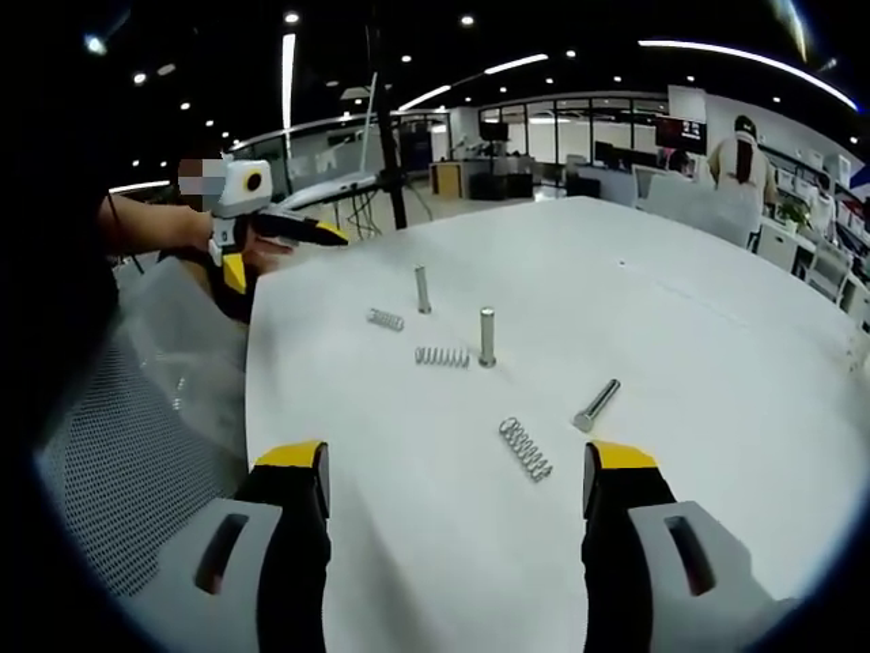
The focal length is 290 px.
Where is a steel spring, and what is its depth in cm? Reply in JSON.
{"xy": [427, 354], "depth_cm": 28.6}
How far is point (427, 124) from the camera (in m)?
5.162
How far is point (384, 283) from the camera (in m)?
0.444
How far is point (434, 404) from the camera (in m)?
0.232
